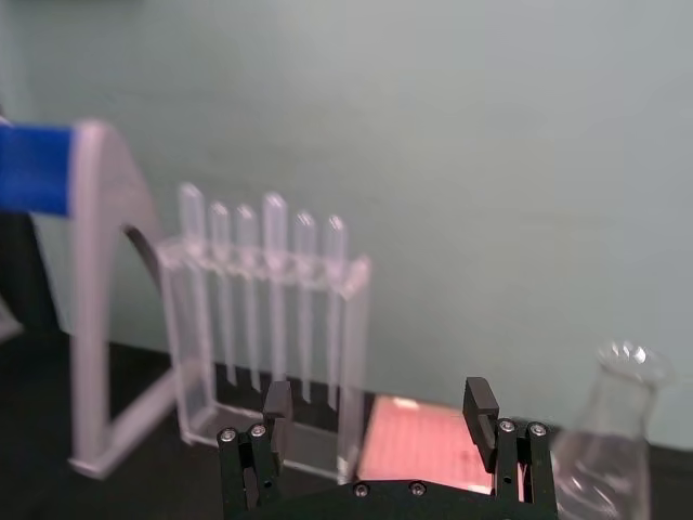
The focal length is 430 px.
Depth-wise, of pixel (644, 249) and pixel (132, 481), the nearer is pixel (132, 481).
The depth of pixel (564, 491) is 289 mm.
Along the camera's viewing axis, pixel (174, 437) is 392 mm out.
